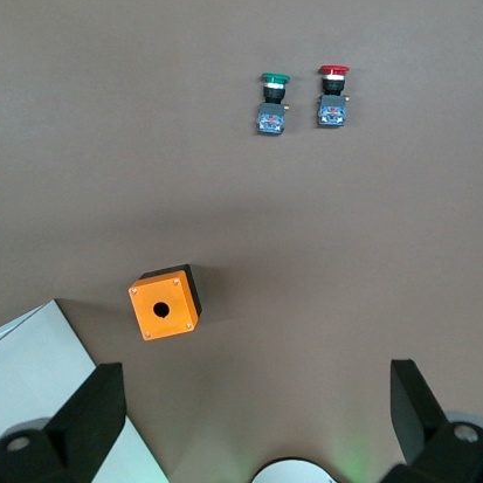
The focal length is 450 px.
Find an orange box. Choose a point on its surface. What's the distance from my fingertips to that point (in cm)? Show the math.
Where the fingertips would meet: at (258, 369), depth ≈ 16.4 cm
Orange box: at (164, 296), depth ≈ 60.7 cm
Ahead = object depth - fingertip depth = 60.7 - 16.4 = 44.3 cm
Right of the fingertips ≈ -15.5 cm
Down from the fingertips ≈ 6.4 cm
Distance = sqrt(ahead^2 + right^2 + down^2) = sqrt(44.3^2 + (-15.5)^2 + 6.4^2) = 47.4 cm
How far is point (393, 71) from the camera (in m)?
0.615
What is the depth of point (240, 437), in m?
0.718
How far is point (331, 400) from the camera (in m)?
0.705
